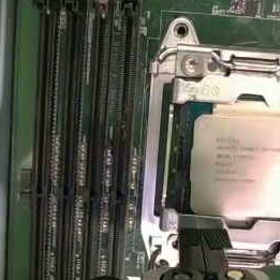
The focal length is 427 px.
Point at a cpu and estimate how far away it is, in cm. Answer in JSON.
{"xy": [251, 164], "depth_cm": 16.2}
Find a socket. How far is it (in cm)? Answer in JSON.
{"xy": [161, 144], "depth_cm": 16.6}
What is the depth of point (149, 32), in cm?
16.4
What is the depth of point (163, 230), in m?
0.169
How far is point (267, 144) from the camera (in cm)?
16.1
